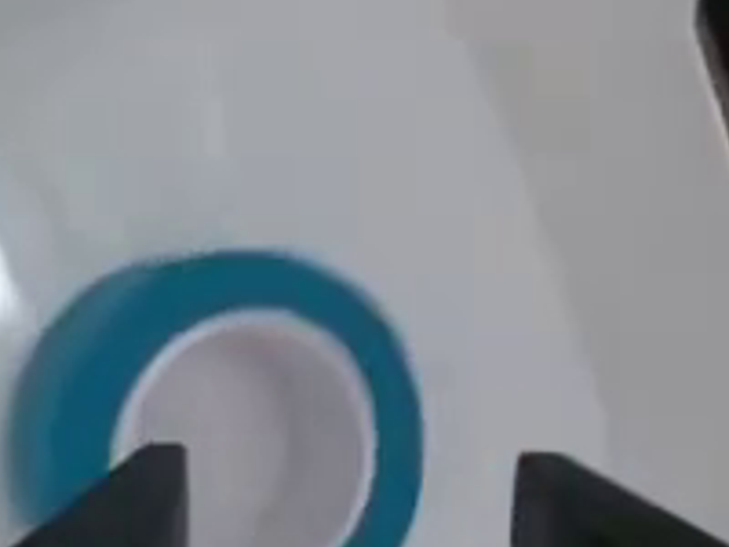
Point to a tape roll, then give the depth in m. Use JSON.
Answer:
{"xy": [213, 450], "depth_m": 0.176}

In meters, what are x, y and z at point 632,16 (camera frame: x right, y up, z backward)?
(0.042, 0.041, -0.197)

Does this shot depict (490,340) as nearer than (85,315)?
No

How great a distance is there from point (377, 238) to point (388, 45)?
3.5 centimetres

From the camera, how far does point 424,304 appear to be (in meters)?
0.223

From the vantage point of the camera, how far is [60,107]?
188 mm

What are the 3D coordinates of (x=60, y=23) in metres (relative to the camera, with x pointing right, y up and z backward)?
(-0.049, 0.040, -0.186)

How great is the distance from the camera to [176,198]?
0.197m

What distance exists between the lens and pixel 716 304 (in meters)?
0.206

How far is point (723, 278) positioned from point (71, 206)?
10.8 centimetres

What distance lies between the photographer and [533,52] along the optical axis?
0.701ft

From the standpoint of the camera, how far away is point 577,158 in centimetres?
21.8

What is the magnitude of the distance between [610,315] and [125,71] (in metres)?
0.100

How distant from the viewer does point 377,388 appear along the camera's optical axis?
18.5cm

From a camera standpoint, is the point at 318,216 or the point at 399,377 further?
the point at 318,216

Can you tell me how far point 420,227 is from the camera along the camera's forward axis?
0.222m

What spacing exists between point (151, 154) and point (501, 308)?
75 millimetres

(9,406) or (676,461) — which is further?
(676,461)
